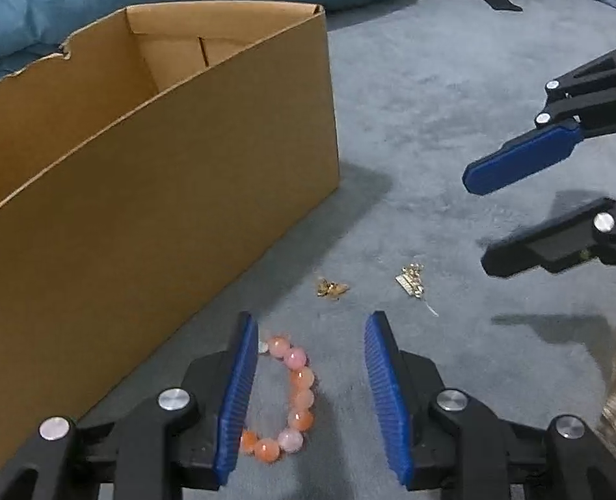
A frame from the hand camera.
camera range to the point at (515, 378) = 0.149 metres
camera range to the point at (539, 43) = 0.372 metres
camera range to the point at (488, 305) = 0.174 metres
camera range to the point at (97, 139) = 0.110 metres
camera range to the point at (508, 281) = 0.181 metres
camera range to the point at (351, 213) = 0.227 metres
